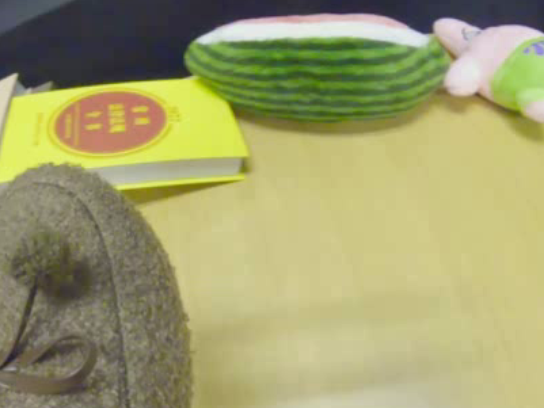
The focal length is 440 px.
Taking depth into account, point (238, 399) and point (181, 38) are 57.9 cm apart.
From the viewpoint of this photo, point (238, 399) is 31.3 cm away.
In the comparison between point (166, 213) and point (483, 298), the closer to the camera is point (483, 298).
